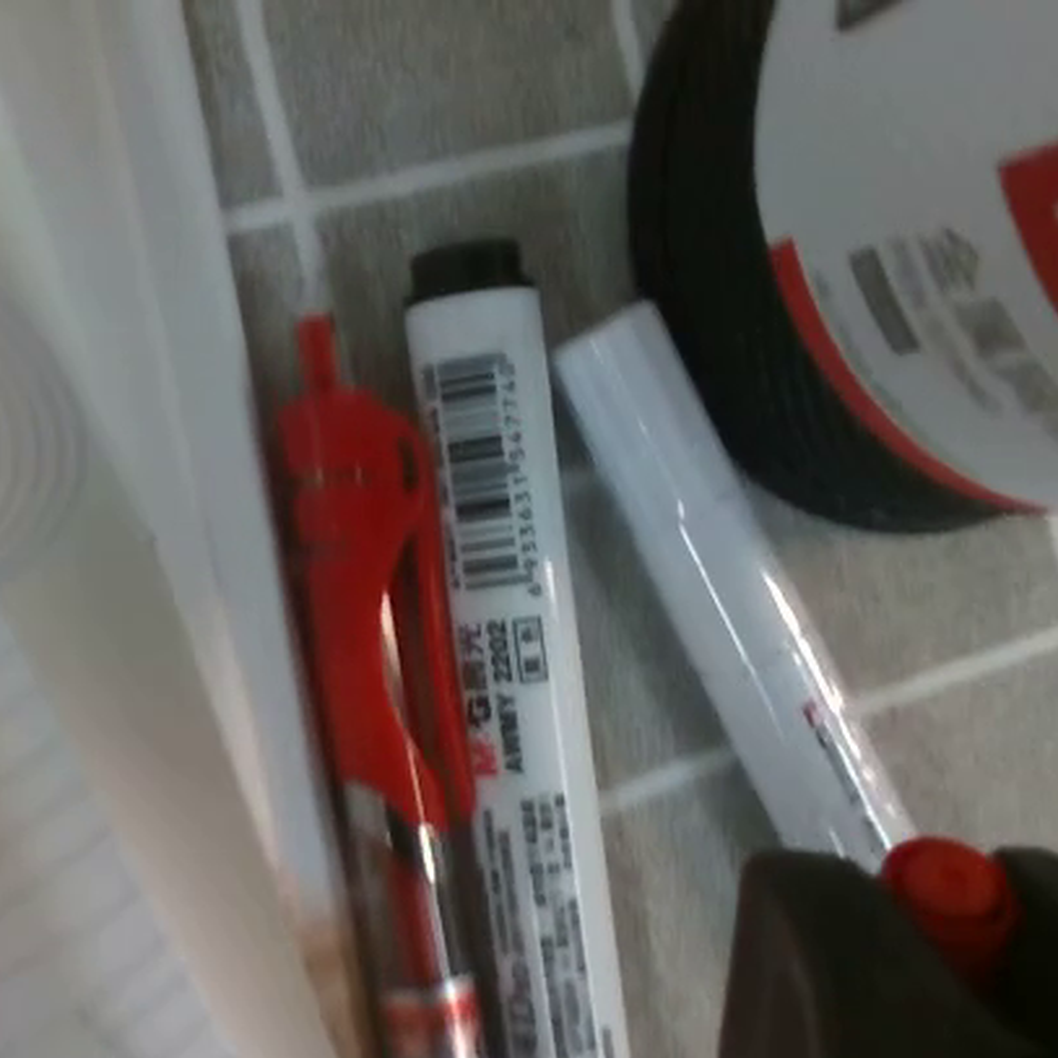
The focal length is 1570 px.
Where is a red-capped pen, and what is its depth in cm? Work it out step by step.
Position in the image: (357, 461)
Endpoints: (339, 791), (468, 775)
Apparent size = √((468 - 339)² + (791 - 775)²) = 130 px
True size ≈ 1.5 cm
Distance from the camera = focal length × true size / apparent size = 1570 × 1.5 / 130 = 18.1 cm
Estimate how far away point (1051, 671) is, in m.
0.215
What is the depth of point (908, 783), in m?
0.208
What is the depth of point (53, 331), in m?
0.154
